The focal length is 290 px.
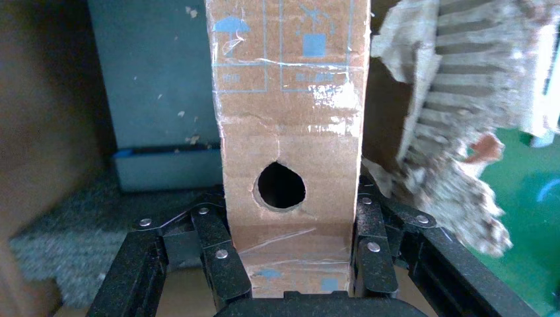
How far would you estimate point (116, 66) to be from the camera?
257mm

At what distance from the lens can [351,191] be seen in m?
0.107

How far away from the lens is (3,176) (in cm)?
21.5

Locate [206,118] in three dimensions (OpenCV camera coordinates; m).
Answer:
(-0.074, -0.042, 0.281)

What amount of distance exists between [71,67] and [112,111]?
0.055 metres

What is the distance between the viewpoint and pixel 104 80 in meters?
0.261

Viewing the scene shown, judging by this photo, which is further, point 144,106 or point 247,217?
point 144,106

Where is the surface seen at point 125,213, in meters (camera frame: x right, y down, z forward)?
(-0.140, 0.046, 0.256)

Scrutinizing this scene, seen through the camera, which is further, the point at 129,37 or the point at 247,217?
the point at 129,37

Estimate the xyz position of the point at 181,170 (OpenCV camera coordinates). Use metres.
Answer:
(-0.099, 0.008, 0.284)

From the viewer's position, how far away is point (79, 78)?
272 mm

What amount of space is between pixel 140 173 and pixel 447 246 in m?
0.267

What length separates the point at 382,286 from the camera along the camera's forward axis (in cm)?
8.0

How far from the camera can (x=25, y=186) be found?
0.231m

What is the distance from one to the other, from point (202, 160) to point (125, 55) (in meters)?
0.116

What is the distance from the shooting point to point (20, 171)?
0.227m

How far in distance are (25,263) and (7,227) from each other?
0.033 meters

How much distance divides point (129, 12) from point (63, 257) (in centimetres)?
20.9

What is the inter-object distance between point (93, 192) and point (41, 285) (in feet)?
0.283

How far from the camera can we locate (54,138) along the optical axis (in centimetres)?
25.7

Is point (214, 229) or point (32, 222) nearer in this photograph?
point (214, 229)
